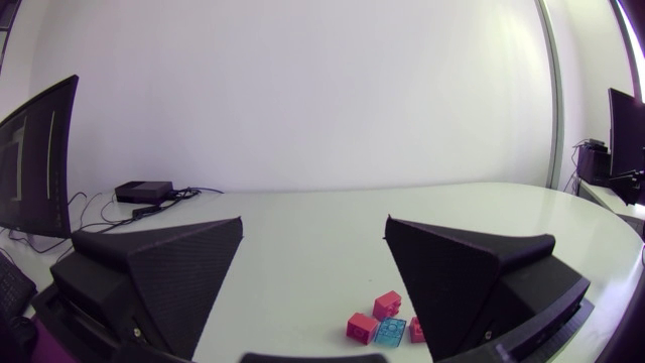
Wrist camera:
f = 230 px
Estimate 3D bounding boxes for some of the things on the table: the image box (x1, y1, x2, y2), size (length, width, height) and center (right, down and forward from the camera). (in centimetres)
- translucent blue cube: [374, 318, 406, 348], [3.1, 3.0, 2.1], [8.5, 18.7, 22.8] cm
- red plastic cube: [346, 313, 379, 345], [3.3, 1.9, 3.3], [5.0, 18.1, 23.2] cm

